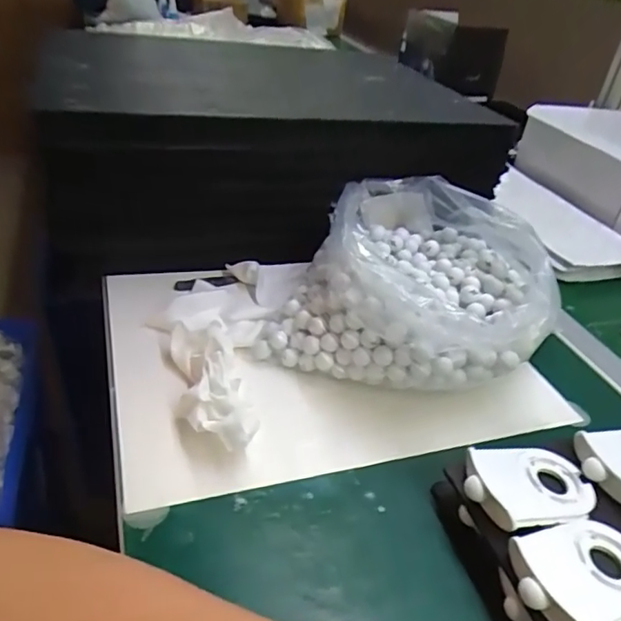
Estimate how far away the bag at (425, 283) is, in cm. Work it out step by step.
Opposite edges: (266, 323), (555, 323)
Actual size ≈ 26.6 cm
Apparent size = 555 - 266 = 289 px
Focal length ≈ 550 px
Depth = focal length × actual size / apparent size = 550 × 26.6 / 289 = 50.6 cm
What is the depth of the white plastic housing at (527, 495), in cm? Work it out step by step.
Opposite edges: (464, 491), (595, 491)
Actual size ≈ 8.4 cm
Apparent size = 595 - 464 = 131 px
Depth = focal length × actual size / apparent size = 550 × 8.4 / 131 = 35.3 cm
